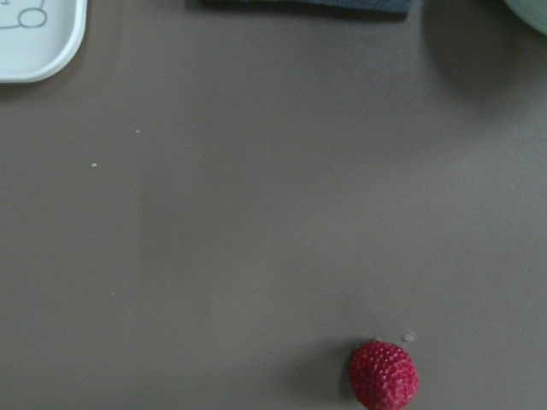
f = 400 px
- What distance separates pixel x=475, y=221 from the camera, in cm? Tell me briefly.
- Pixel x=475, y=221 is at a depth of 19.9 cm.
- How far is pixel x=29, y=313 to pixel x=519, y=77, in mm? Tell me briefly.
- The actual distance between pixel x=29, y=313 and pixel x=519, y=77 is close to 295 mm.
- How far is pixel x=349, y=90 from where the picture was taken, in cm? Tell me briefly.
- Looking through the camera, pixel x=349, y=90 is about 21.1 cm away.
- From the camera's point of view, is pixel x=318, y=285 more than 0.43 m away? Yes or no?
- No
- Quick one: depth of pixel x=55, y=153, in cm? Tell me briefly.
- From the viewpoint of this photo, pixel x=55, y=153 is 22.9 cm away.
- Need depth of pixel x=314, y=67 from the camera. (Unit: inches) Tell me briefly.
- The z-distance from the camera to pixel x=314, y=67 is 8.4 in.
